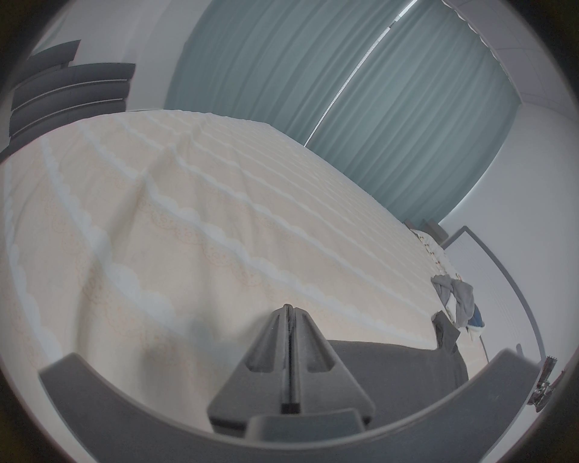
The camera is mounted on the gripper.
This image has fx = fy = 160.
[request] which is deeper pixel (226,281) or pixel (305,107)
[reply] Pixel (305,107)
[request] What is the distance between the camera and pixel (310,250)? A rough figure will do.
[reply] 198 mm
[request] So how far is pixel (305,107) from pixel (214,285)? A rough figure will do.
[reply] 1416 mm
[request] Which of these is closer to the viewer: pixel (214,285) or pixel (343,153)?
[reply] Pixel (214,285)
